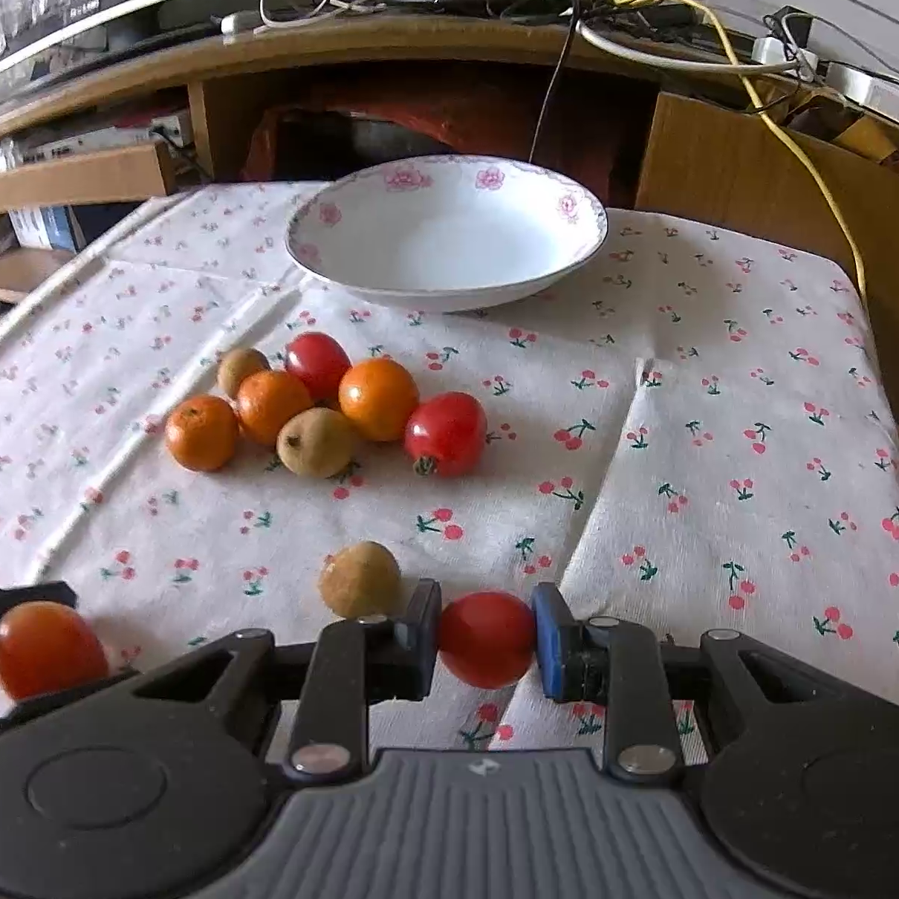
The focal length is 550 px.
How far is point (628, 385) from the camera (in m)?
0.24
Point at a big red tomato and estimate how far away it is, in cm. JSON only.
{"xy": [314, 357], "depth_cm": 22.1}
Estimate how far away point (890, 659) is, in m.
0.15
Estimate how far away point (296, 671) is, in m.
0.09
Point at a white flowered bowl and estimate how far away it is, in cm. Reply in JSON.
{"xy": [434, 233], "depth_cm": 32.1}
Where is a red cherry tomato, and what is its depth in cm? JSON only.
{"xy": [487, 629], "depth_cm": 11.8}
